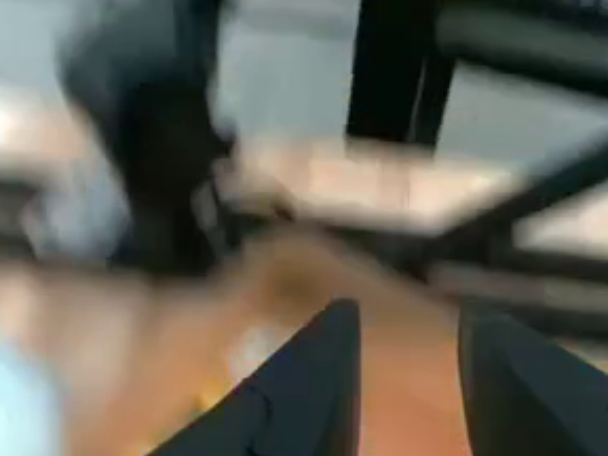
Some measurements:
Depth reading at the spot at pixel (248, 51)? About 89.1 inches.
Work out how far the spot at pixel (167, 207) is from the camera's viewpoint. About 16.4 inches.
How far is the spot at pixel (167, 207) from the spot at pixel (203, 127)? About 2.3 inches.
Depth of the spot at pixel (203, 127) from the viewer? About 15.3 inches.
